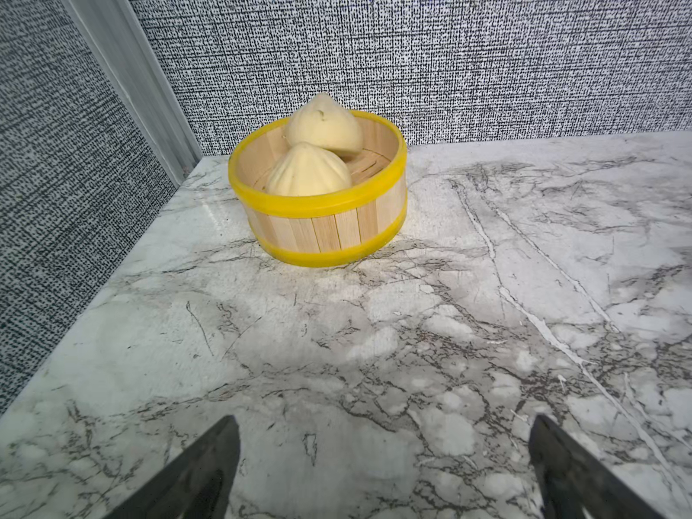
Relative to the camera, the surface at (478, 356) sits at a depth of 18.1 cm.
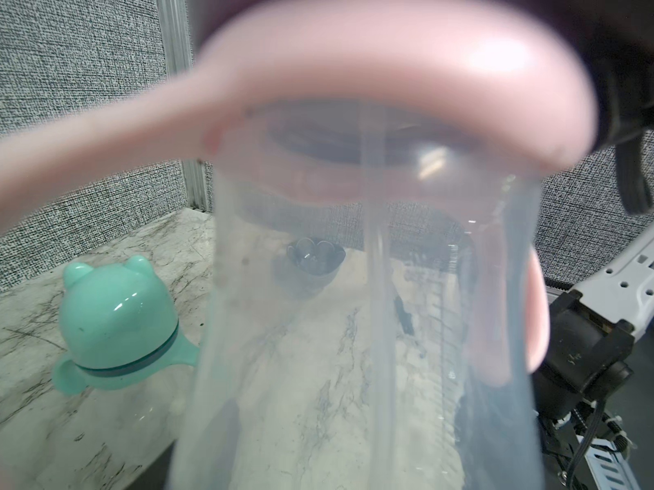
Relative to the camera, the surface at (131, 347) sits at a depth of 20.5 cm.
